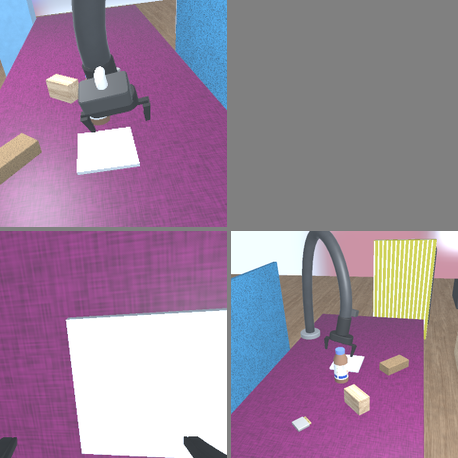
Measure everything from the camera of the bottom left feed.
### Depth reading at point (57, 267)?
Approximately 15.1 cm.

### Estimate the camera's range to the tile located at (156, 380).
The depth is 16.7 cm.

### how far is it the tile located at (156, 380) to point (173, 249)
Around 8.3 cm.

